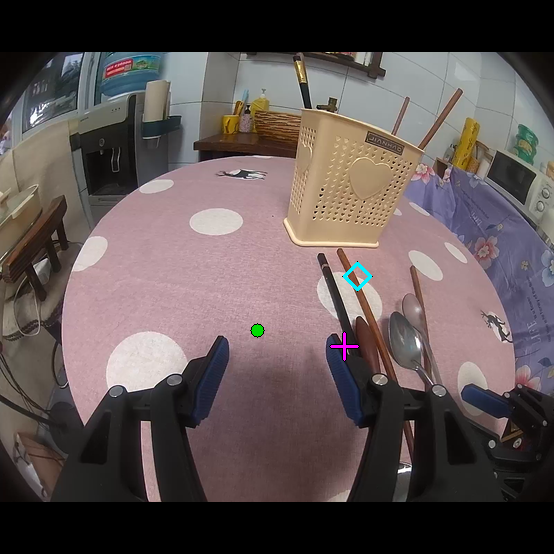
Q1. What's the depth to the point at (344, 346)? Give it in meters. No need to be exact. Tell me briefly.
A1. 0.16 m from the camera.

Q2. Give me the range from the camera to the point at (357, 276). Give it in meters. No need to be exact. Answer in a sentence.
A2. The point at (357, 276) sits about 0.23 m away.

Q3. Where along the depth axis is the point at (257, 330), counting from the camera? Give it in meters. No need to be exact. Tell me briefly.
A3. 0.16 m or so.

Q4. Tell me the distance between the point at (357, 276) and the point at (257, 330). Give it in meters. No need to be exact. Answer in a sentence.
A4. It comes to 0.13 m.

